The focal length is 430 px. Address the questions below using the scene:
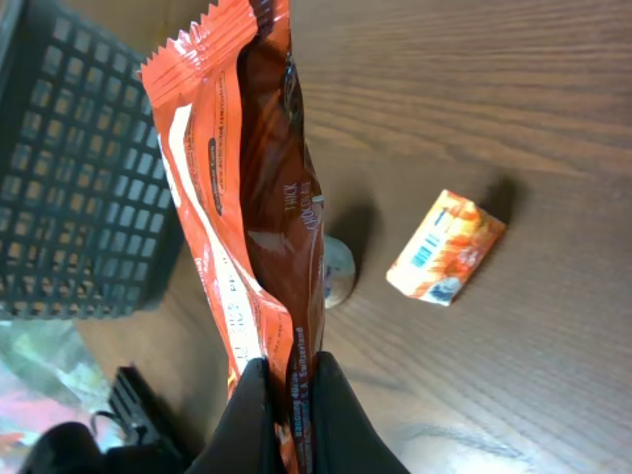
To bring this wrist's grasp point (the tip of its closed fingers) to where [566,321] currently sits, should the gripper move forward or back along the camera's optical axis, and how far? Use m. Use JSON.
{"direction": "forward", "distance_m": 0.178}

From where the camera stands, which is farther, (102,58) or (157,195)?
(157,195)

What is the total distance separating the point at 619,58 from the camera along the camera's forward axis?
0.284m

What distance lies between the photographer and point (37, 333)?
891 millimetres

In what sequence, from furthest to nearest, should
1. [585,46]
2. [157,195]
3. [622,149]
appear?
[157,195]
[585,46]
[622,149]

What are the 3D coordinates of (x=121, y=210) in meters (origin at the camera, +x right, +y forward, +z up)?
(-0.244, 0.519, 0.034)

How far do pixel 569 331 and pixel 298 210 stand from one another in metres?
0.253

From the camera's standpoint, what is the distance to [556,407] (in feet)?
0.875

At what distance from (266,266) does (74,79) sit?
46.8 centimetres

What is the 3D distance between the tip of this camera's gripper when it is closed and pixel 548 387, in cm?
23.8

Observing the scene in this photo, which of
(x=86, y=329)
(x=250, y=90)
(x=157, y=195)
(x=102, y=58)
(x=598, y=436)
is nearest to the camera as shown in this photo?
(x=250, y=90)

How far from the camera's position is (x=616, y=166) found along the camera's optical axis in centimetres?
27.3

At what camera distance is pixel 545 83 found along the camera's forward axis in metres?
0.312

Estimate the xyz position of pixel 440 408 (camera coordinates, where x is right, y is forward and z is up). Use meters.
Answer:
(0.088, 0.313, -0.123)

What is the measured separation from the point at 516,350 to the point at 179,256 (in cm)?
46.9

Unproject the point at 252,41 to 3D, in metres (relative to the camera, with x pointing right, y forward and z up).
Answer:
(-0.011, 0.073, 0.034)

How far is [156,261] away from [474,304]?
43.8 cm

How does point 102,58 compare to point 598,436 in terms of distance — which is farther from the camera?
point 102,58

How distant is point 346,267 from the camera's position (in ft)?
1.235

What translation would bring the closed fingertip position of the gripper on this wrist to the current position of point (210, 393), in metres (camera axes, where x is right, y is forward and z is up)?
(-0.119, 0.404, -0.151)

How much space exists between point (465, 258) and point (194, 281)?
392 millimetres

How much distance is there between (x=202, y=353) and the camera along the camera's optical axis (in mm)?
526

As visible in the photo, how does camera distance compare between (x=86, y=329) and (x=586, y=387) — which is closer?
(x=586, y=387)

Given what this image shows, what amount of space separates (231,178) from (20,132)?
45.2cm

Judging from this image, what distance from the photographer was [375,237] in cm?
38.4

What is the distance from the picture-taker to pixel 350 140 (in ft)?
1.412

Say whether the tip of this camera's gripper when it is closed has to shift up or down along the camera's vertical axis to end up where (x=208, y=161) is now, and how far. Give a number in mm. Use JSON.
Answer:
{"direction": "up", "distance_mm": 49}
